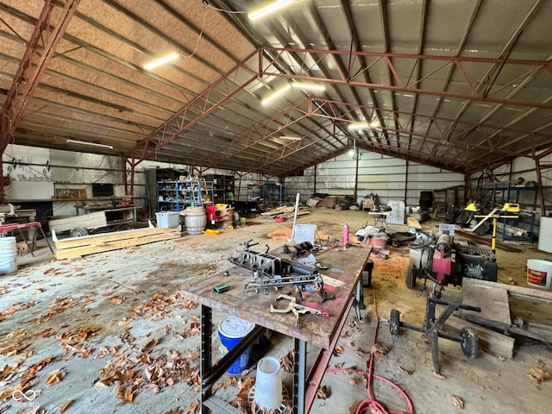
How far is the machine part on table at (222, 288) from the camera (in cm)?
154.7
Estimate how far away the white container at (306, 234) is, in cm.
305.5
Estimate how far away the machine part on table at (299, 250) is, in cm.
240.0
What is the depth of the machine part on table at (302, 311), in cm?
128.6
